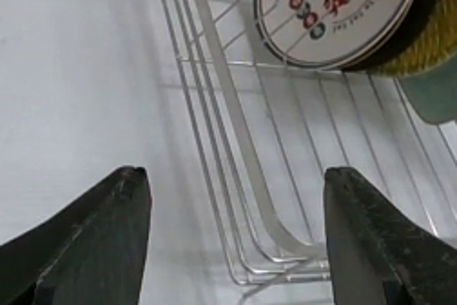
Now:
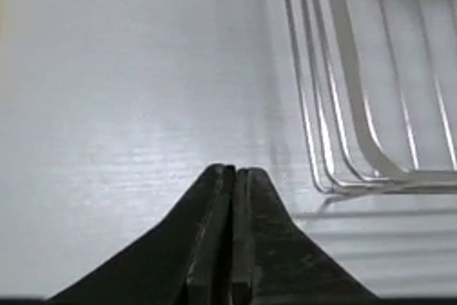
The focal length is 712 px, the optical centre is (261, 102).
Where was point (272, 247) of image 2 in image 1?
on the gripper
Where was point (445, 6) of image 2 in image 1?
[328, 127]
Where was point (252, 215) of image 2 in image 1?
on the gripper
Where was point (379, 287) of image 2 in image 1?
out of view
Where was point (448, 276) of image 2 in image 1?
out of view
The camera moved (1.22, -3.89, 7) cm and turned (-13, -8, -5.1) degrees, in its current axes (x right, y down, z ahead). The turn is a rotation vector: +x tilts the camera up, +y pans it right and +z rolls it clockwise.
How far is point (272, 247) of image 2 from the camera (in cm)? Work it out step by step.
Same point in image 1: it moves with the camera, so can't triangulate
Depth by eye ≈ 9.7 cm
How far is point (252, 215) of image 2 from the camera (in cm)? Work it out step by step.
Same point in image 1: it moves with the camera, so can't triangulate
Depth by eye ≈ 11.1 cm
